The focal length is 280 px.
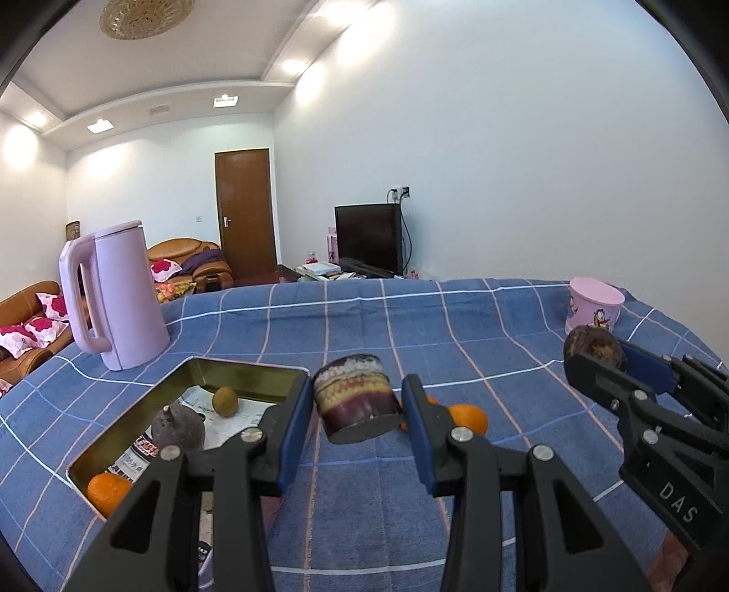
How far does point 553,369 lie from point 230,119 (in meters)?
4.869

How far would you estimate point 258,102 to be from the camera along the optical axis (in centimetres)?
311.0

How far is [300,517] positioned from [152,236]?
14.459ft

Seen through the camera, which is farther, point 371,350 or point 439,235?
point 439,235

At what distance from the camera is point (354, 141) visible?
1977 millimetres

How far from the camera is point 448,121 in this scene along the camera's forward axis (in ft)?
3.921

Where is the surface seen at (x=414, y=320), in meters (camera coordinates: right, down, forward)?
(0.085, 0.013, 0.403)

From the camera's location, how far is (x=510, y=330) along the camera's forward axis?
15.19 inches

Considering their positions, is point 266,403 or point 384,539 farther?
point 266,403

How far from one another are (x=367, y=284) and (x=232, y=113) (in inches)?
182.55

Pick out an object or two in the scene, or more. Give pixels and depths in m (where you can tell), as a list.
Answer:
- short dark cylinder (356, 401): 0.100 m
- dark purple fruit (178, 429): 0.170 m
- brown kiwi-like fruit (225, 401): 0.235 m
- open tin tray (199, 368): 0.269 m
- orange (108, 491)
- tall pink kettle (117, 296): 0.292 m

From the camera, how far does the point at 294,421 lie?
8.6 cm

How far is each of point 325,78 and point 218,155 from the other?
2.222m

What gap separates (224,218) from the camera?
147.68 inches

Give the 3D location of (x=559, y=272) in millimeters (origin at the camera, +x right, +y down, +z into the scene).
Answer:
(847, -165, 933)

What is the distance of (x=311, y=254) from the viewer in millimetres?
3220

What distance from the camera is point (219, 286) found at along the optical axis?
2980mm

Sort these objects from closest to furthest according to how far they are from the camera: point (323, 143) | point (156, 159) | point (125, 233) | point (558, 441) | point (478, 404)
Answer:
point (558, 441)
point (478, 404)
point (125, 233)
point (323, 143)
point (156, 159)
